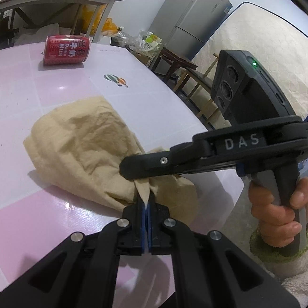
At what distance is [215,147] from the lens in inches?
3.35

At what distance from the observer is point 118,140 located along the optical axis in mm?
117

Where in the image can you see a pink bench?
(1, 133)

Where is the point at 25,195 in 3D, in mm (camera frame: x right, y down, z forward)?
(-101, 32, 77)

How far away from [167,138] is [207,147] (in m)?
0.122

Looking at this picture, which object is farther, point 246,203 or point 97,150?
point 246,203

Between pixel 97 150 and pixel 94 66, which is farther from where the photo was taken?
pixel 94 66

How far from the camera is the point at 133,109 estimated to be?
208 millimetres

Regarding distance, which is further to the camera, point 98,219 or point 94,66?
point 94,66

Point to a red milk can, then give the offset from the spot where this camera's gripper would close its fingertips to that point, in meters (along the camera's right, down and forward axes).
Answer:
(66,50), offset (-0.146, -0.236, 0.052)

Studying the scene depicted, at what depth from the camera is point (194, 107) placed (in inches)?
63.33

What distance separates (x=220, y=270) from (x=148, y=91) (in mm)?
290

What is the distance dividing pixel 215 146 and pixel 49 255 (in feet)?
0.361

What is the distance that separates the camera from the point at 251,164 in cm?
9.7

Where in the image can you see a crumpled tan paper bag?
(86, 142)

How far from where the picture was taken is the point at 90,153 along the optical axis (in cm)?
10.5

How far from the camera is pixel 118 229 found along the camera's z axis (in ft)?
0.229

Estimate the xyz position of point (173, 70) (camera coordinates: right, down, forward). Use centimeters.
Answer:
(20.1, -79.5, 122.1)

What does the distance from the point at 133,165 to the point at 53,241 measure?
0.088m

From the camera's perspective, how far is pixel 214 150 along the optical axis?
0.085m
